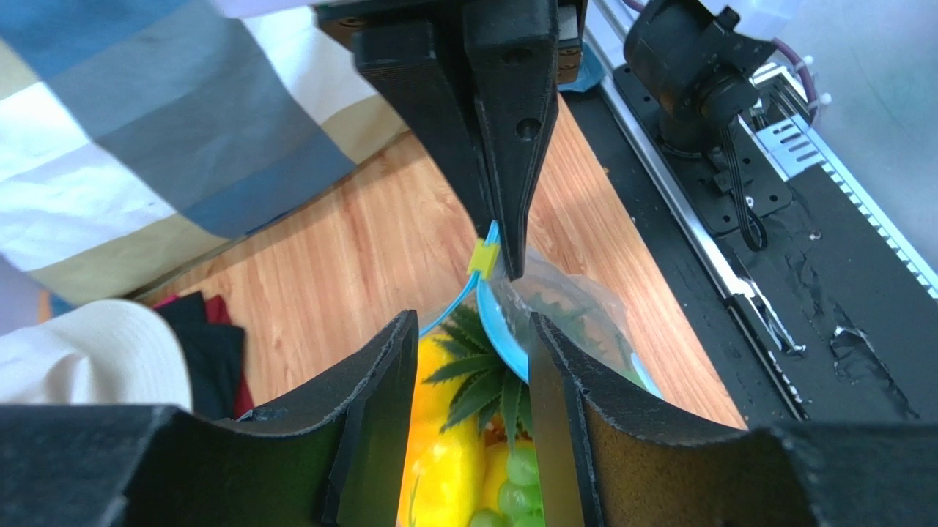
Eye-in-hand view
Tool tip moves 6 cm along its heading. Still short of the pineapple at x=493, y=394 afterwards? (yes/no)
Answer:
no
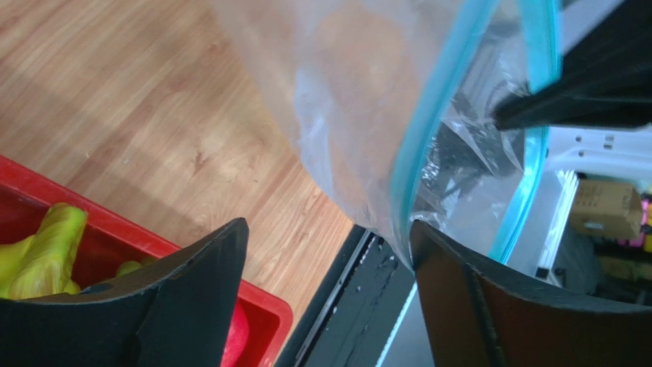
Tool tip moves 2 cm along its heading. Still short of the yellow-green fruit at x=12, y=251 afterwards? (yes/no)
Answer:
no
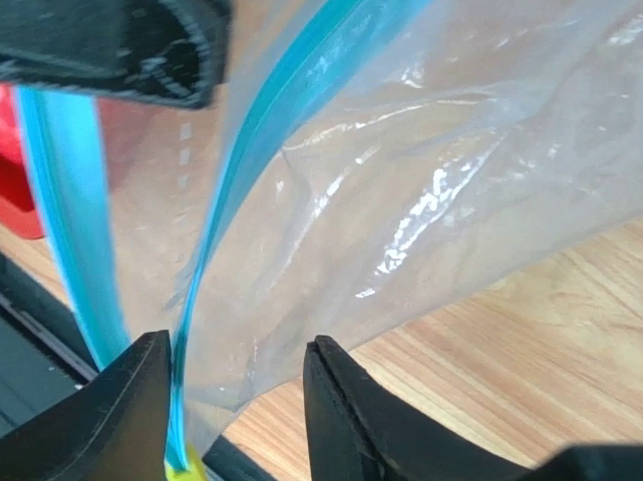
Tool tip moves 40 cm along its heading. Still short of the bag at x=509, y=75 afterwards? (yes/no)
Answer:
no
